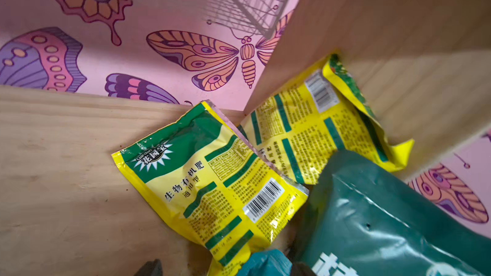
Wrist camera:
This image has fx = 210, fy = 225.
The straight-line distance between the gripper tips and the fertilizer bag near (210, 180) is 8.3 centimeters.
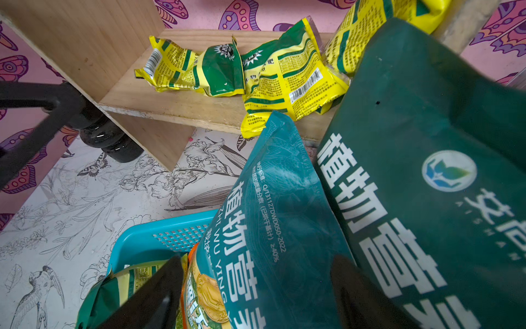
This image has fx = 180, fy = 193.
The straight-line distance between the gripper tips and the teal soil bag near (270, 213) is 6.5 centimeters.
